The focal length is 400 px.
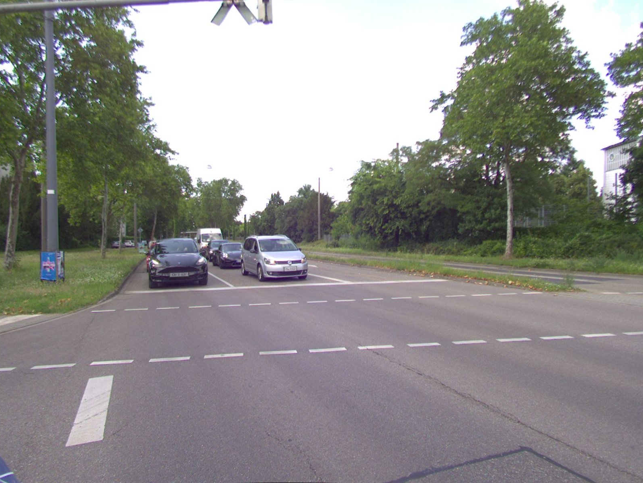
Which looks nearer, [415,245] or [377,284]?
[377,284]

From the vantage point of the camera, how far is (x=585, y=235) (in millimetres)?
25212

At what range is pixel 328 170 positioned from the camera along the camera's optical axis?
39844 millimetres

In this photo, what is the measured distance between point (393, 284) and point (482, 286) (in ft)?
8.44

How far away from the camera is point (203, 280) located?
509 inches

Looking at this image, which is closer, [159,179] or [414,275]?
[414,275]

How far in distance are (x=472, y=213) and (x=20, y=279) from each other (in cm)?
2665

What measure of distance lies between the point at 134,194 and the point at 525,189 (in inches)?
1375

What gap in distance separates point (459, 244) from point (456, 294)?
23045mm

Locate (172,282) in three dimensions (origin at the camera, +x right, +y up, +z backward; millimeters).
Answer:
(-4728, -1267, -12413)

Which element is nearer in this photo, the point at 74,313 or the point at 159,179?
the point at 74,313

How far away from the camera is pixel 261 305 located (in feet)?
30.2

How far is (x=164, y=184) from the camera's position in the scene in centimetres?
4186

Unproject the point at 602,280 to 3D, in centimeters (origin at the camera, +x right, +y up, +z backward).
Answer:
(1001, -135, -1520)

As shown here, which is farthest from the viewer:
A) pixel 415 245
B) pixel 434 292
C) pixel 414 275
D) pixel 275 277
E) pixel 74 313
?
pixel 415 245

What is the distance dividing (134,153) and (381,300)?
16.8 metres

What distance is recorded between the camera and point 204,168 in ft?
117

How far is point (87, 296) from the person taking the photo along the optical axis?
32.8 feet

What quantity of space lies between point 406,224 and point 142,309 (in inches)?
1122

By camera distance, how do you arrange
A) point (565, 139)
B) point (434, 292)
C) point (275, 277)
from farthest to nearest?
point (565, 139) > point (275, 277) > point (434, 292)

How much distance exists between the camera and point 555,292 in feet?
35.0

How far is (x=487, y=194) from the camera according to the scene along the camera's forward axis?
96.2 ft

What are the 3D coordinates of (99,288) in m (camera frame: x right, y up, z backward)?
(-6.56, -1.35, -11.38)
